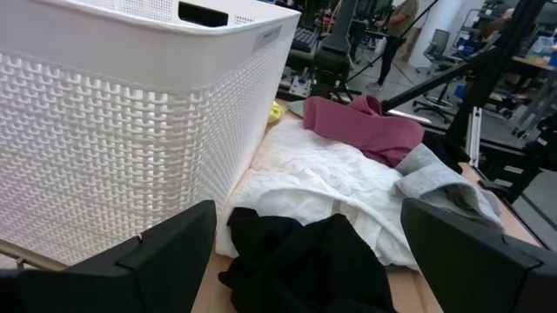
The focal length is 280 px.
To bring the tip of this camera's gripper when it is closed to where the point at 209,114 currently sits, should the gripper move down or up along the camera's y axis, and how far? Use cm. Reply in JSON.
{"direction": "up", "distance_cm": 4.0}

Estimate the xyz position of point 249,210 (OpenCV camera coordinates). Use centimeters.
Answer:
(-3.2, 5.2, 28.9)

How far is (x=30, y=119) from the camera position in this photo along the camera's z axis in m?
0.114

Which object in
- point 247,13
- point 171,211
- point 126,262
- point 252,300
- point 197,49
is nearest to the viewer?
point 126,262

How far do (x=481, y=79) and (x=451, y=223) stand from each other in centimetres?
75.2

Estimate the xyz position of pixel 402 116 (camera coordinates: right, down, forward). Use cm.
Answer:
(34.4, -12.3, 79.4)

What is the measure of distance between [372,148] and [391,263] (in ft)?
0.596

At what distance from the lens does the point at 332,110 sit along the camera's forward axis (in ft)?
1.491

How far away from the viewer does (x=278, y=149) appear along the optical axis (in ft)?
1.375

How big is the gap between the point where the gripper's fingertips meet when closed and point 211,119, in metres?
0.065

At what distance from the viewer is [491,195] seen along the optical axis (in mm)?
532

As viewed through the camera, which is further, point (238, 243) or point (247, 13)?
point (247, 13)

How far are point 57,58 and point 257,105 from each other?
0.627ft

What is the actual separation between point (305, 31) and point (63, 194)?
1178 mm

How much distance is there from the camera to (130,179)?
0.413ft

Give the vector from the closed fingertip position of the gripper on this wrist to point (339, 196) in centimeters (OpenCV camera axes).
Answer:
(5.5, 2.2, 20.3)

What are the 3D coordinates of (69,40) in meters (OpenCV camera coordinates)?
(-0.071, -0.040, 0.094)

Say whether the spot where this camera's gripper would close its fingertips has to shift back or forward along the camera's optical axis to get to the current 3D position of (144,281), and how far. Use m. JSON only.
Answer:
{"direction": "back", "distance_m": 0.047}

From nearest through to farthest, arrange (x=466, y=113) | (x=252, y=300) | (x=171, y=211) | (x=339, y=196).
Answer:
(x=171, y=211) → (x=252, y=300) → (x=339, y=196) → (x=466, y=113)

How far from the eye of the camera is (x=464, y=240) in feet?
0.241

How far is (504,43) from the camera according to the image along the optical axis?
61.4 centimetres

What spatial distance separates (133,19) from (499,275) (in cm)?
12.3

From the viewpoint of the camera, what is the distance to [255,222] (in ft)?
0.879

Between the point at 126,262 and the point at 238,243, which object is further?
the point at 238,243

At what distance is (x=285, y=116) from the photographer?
2.118 feet

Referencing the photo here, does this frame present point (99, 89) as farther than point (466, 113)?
No
